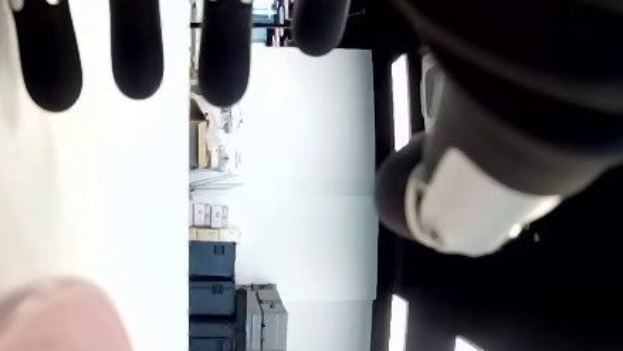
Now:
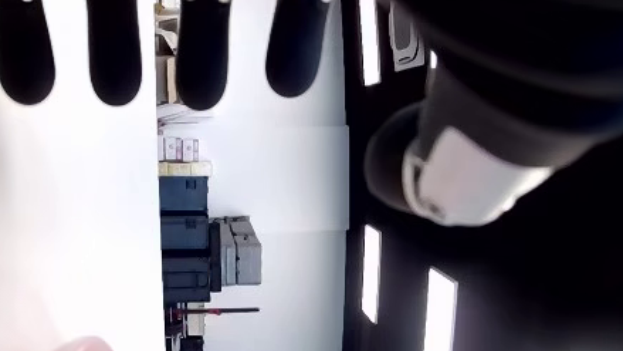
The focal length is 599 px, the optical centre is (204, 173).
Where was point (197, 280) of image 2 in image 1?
[222, 346]
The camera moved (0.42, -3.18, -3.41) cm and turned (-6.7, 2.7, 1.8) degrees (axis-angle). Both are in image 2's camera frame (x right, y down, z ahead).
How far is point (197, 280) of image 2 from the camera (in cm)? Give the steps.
Match in image 1: (222, 346)
Lens distortion: small
Corrected for the turn = (222, 346) rotated by (6.7, -2.7, -1.8) degrees = (198, 272)
Parallax in y = 272 - 280 = -8 px, too small to triangulate
Depth by eye ≈ 416.6 cm
